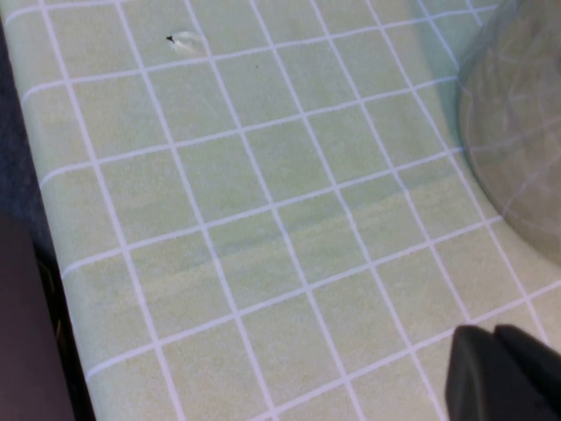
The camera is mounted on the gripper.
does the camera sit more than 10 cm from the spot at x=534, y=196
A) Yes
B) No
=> A) Yes
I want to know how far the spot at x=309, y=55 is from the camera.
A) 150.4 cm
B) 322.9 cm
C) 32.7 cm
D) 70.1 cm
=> C) 32.7 cm
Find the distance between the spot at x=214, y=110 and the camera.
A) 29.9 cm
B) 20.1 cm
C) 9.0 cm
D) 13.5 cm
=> A) 29.9 cm
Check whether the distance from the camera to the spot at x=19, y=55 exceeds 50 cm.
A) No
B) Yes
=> A) No
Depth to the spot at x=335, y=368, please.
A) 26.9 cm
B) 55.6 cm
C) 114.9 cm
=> A) 26.9 cm
